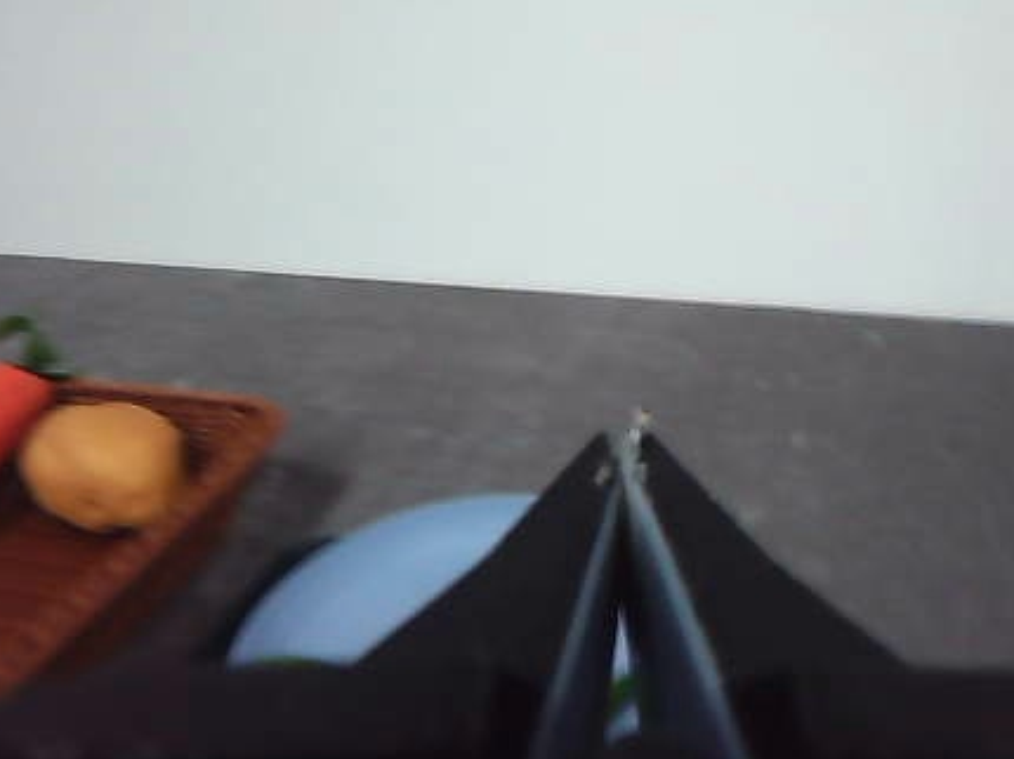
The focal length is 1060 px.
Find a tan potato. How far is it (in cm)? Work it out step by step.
Location: (102, 465)
Edge pixels: (20, 466), (182, 466)
Apparent size = 182 − 20 = 162 px
Real size ≈ 7.9 cm
Depth = focal length × real size ÷ apparent size = 1060 × 7.9 ÷ 162 = 51.7 cm
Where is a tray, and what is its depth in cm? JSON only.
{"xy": [29, 595], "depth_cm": 50.8}
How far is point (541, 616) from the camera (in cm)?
8.6
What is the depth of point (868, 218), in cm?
76.4
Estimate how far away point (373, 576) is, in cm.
49.5
